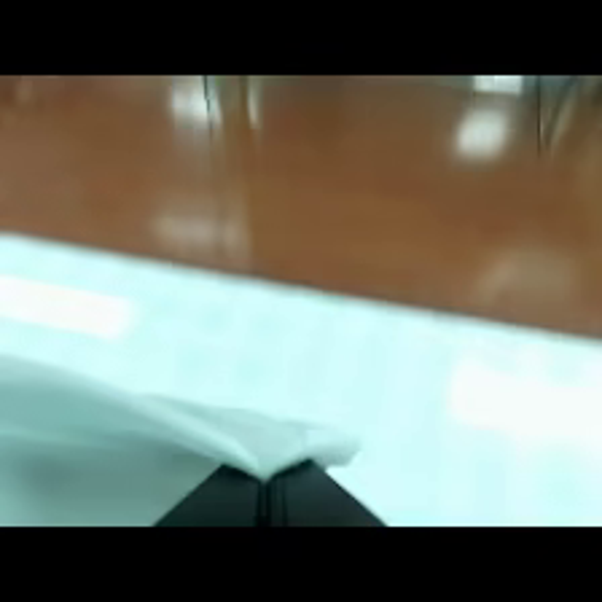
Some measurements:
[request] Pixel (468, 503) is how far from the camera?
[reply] About 62.5 centimeters
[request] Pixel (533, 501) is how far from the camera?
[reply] About 62.4 centimeters
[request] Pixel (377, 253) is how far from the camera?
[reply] About 82.2 centimeters
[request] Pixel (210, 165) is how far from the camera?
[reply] About 93.5 centimeters
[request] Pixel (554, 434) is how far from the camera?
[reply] About 66.7 centimeters
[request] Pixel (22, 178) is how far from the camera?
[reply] About 93.4 centimeters
